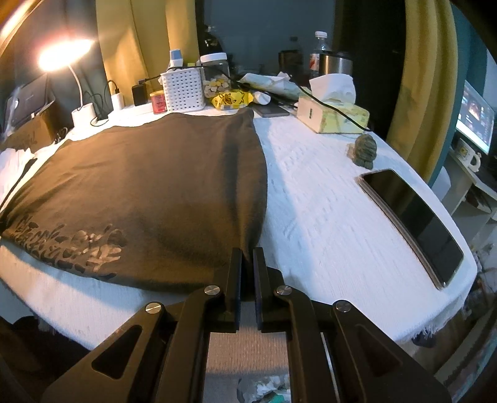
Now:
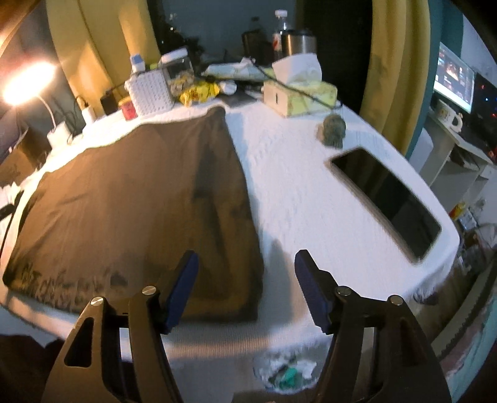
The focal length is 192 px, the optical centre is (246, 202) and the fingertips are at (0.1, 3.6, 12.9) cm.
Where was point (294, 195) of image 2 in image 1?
[324, 204]
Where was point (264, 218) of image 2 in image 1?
[292, 220]
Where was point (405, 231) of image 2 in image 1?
[430, 253]
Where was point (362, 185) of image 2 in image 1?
[390, 204]
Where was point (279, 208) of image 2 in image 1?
[308, 214]
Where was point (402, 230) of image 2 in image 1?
[428, 252]
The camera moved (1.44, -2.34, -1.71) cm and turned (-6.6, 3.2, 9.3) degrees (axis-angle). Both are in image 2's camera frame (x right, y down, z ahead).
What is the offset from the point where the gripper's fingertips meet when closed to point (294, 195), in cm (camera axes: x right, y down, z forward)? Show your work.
Same point in image 1: (324, 204)
Lens distortion: small
With the camera's turn undone = (324, 204) rotated by (6.6, -3.2, -9.3) degrees = (310, 170)
Parallax in y = 170 − 195 = -25 px
Pixels from centre = 170 − 202 = -32 px
Depth = (focal length × move down − pixels from centre × move ahead) / parallax = (192 × (-2.34) − (-32) × (-1.71)) / (-25) = (-449.28 − 54.72) / (-25) = -504 / (-25) = 20.2 cm
Right of the camera ≈ 5.3 cm
Down from the camera ≈ -0.8 cm
Offset = (right, down, depth) − fingertips = (5.3, -0.8, 20.2) − (0.1, 3.6, 12.9) = (5.2, -4.4, 7.3) cm
If I closed now, would that point be between the fingertips? no
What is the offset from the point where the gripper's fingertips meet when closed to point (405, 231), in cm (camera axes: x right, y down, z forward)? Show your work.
Same point in image 1: (430, 253)
Lens distortion: significant, but it mostly cancels in the depth
With the camera's turn undone = (430, 253) rotated by (6.6, -3.2, -9.3) degrees = (412, 201)
Parallax in y = 201 − 231 = -30 px
Pixels from centre = 201 − 202 = -1 px
Depth = (focal length × move down − pixels from centre × move ahead) / parallax = (192 × (-2.34) − (-1) × (-1.71)) / (-30) = (-449.28 − 1.71) / (-30) = -450.99 / (-30) = 15.0 cm
Right of the camera ≈ 17.0 cm
Down from the camera ≈ 3.1 cm
Offset = (right, down, depth) − fingertips = (17.0, 3.1, 15.0) − (0.1, 3.6, 12.9) = (16.9, -0.5, 2.1) cm
If I closed now, would that point be between the fingertips? no
